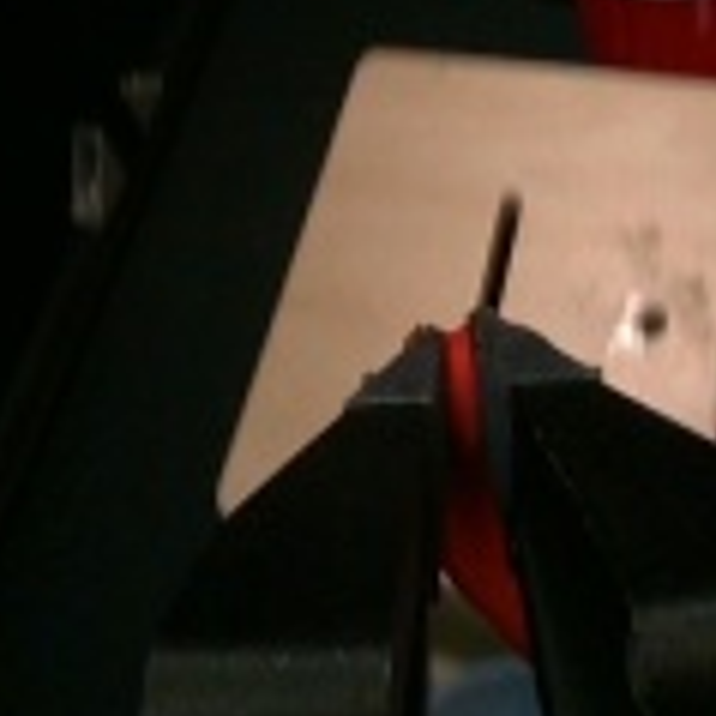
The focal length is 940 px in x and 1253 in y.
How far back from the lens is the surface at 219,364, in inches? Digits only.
18.3
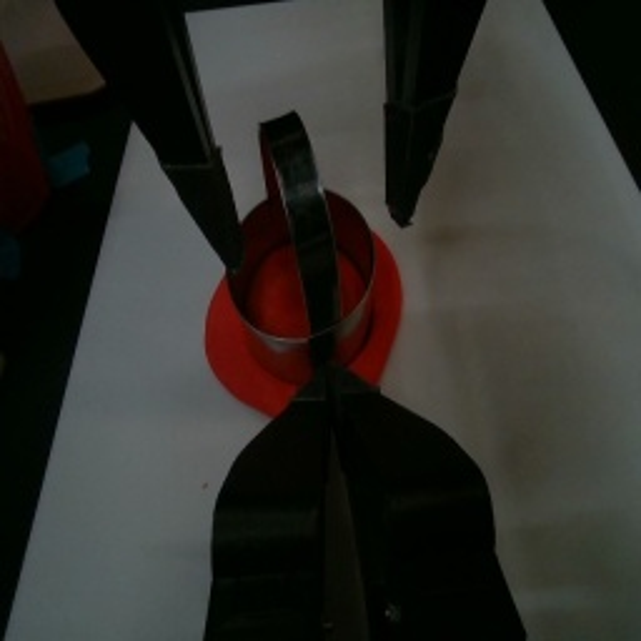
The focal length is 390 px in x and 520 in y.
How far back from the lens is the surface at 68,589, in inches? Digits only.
5.1
